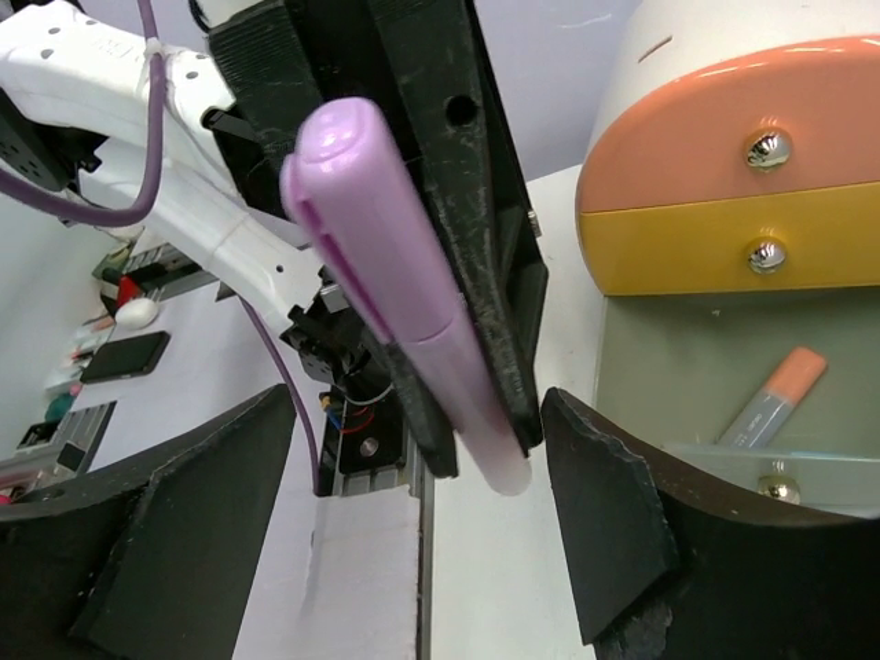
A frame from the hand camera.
To be level with the smaller knob at (767, 151), the gripper must still advance 0.167 m.
Seen from the wrist camera, the smaller knob at (767, 151) is offset from the fingertips by 0.173 m right.
